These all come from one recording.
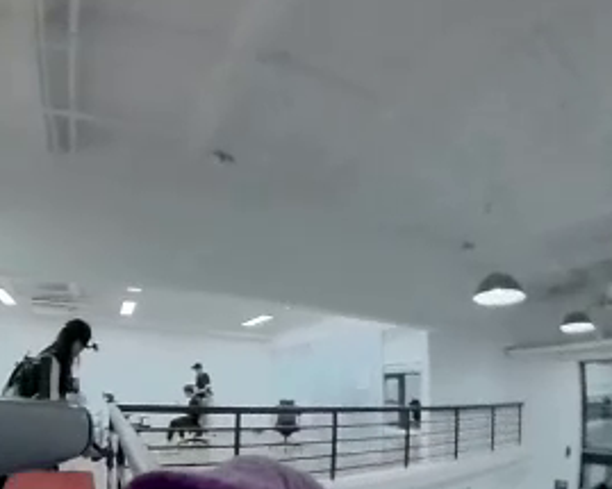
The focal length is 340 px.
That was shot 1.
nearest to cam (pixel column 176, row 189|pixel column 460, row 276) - pixel column 176, row 189
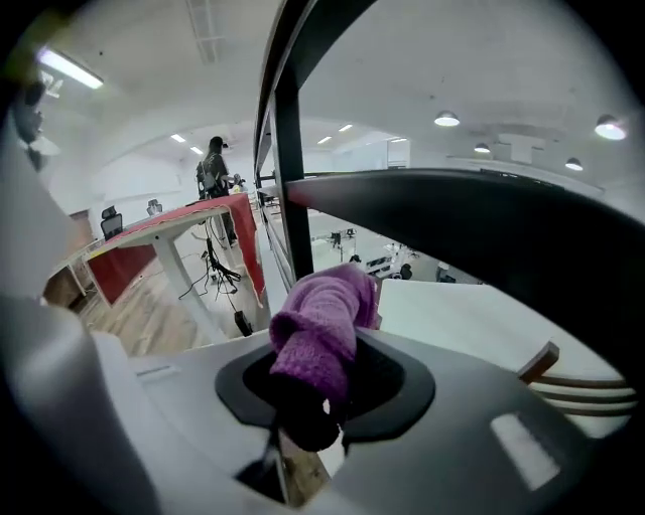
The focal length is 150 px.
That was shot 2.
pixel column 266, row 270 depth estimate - 1.3 metres
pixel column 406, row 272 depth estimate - 4.1 metres
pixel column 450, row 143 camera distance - 4.2 metres
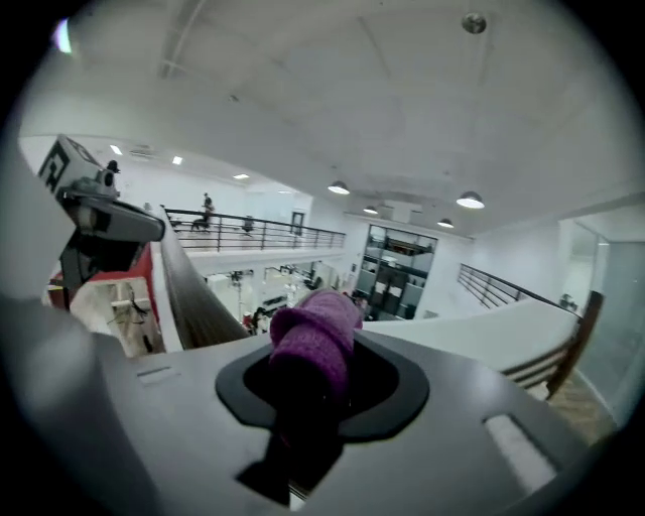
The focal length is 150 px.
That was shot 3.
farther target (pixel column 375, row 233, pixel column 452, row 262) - pixel column 375, row 233
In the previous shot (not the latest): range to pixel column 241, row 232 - 0.4 metres
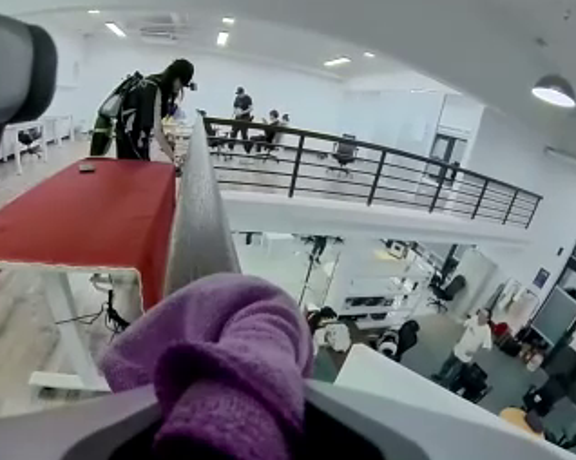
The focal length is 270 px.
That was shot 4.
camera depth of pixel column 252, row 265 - 6.8 metres
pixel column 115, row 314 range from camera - 0.6 metres
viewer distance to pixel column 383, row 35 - 2.9 metres
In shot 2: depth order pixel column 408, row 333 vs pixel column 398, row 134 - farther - pixel column 398, row 134
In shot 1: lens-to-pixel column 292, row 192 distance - 4.0 metres
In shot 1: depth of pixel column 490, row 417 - 5.5 metres
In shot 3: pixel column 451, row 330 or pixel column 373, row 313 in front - pixel column 451, row 330
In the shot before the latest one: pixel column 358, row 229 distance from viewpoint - 7.8 metres
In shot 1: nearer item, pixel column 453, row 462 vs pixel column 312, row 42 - pixel column 312, row 42
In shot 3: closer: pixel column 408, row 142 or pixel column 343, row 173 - pixel column 408, row 142
